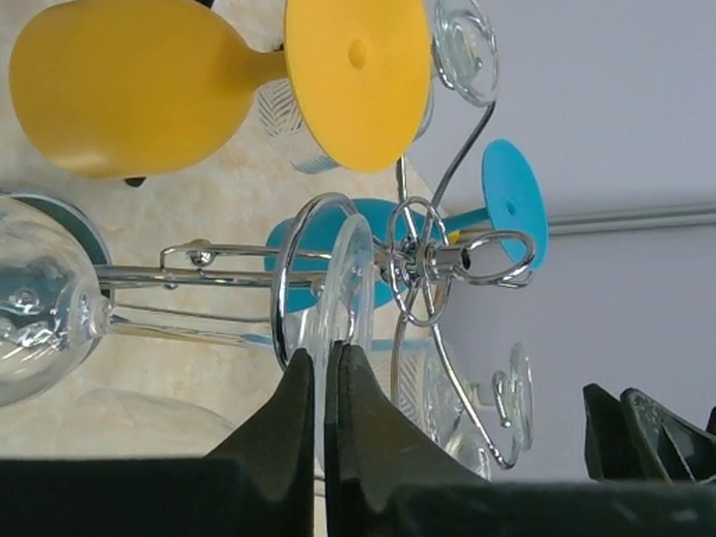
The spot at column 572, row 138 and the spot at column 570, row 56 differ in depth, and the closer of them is the spot at column 570, row 56.
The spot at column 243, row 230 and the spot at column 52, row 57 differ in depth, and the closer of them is the spot at column 52, row 57.
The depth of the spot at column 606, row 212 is 104 cm.
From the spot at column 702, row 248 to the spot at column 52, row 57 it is 98 cm.
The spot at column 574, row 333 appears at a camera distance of 100 cm.
